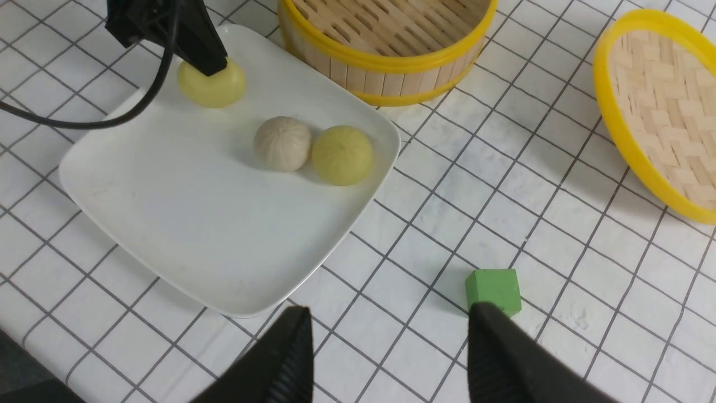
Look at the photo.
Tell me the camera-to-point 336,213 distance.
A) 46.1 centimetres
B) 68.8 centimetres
A
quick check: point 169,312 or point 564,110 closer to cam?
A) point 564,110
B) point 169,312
B
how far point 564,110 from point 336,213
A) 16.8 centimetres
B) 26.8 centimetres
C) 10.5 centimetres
B
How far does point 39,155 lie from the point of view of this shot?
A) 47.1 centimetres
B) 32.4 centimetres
A
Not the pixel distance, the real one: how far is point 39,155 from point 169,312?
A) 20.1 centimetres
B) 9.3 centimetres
A
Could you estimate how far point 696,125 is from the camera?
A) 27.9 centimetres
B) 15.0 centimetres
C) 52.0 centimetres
C
